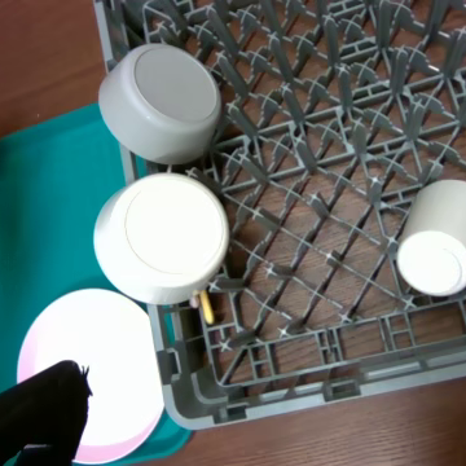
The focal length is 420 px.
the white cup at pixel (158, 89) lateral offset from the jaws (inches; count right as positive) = -4
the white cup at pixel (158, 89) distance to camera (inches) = 15
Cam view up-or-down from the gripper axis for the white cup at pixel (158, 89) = up
